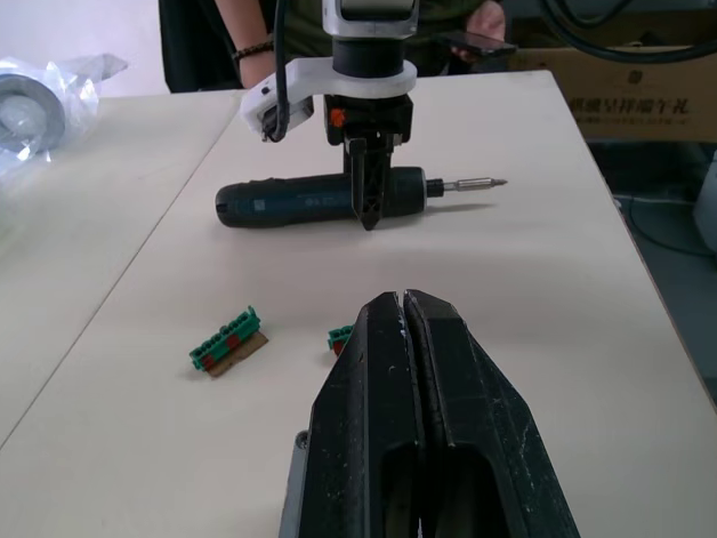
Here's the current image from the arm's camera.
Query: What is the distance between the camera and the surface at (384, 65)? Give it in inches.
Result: 9.7 inches
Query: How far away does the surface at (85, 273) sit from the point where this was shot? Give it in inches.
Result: 14.3 inches
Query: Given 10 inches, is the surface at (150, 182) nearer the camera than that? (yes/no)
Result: no
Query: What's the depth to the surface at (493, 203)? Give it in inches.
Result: 14.2 inches
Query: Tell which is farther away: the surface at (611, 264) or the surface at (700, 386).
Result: the surface at (611, 264)
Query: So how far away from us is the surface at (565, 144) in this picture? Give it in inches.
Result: 16.1 inches
